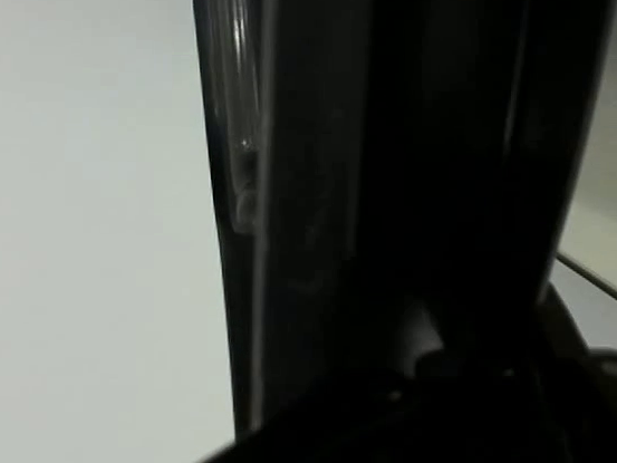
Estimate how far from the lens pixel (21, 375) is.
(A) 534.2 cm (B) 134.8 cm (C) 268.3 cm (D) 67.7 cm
(D)
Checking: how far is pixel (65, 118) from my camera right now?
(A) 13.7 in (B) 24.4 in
(B)
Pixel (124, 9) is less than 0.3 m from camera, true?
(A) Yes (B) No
(B)
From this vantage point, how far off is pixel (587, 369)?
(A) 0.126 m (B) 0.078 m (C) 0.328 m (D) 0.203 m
(A)
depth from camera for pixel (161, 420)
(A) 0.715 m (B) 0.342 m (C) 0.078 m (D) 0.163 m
(A)
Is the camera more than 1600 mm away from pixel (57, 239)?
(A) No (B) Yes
(A)
